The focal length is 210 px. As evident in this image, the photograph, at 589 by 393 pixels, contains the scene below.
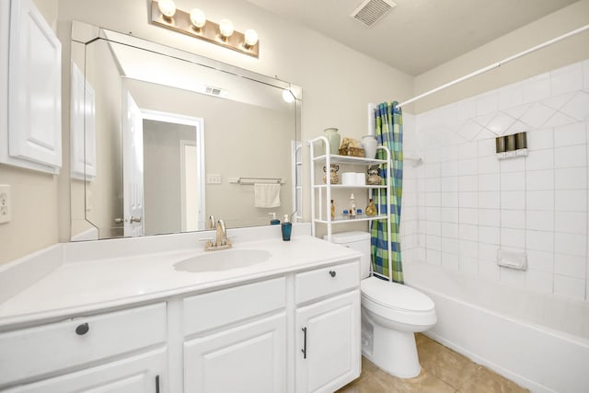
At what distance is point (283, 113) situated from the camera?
1577 mm

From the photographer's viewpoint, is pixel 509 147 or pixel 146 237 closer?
pixel 146 237

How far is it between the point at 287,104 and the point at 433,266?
2.17 meters

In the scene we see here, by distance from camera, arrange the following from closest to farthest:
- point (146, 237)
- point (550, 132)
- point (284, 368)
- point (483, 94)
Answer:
1. point (284, 368)
2. point (146, 237)
3. point (550, 132)
4. point (483, 94)

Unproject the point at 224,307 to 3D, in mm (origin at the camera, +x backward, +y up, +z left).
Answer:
(-805, -418, 264)

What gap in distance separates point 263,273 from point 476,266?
2.13 metres

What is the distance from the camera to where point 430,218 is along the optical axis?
232cm

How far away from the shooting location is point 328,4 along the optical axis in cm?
148

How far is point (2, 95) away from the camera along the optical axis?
2.03ft

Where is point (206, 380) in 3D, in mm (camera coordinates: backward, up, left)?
(-786, -674, 322)

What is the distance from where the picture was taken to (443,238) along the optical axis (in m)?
2.20

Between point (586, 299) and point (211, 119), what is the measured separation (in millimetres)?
2787

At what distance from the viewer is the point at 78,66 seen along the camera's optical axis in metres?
1.01

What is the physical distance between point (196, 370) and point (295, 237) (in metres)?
0.93

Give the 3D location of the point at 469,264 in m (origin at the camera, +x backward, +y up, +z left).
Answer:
(-2.01, -0.64, -1.65)

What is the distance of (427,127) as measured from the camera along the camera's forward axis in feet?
7.77

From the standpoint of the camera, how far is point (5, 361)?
534mm

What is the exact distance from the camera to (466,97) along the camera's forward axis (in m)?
2.06

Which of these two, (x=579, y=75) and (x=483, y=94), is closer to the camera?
(x=579, y=75)

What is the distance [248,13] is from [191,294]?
5.64ft

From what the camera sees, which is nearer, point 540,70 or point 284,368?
point 284,368

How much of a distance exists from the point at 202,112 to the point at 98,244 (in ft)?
2.89

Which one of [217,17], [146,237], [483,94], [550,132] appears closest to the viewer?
[146,237]
